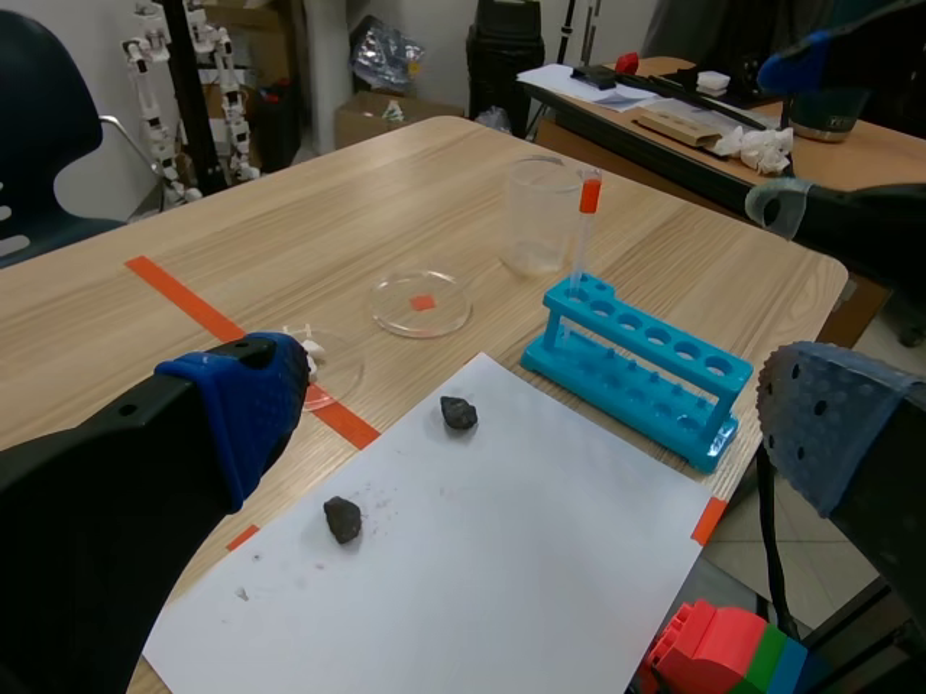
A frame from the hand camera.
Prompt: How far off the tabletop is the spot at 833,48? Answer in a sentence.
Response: It's 25.1 cm up.

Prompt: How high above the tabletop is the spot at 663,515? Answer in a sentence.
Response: It's 0.0 cm up.

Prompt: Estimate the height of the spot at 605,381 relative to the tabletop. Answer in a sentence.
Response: It's 1.7 cm up.

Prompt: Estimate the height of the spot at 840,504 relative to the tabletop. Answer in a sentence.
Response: It's 23.8 cm up.

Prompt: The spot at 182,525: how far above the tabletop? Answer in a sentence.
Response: Its height is 23.1 cm.

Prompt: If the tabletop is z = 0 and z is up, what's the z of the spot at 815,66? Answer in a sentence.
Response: Its height is 24.2 cm.

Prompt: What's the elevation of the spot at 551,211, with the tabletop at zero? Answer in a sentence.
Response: It's 7.0 cm up.

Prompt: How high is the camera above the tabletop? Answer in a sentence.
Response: It's 31.0 cm up.

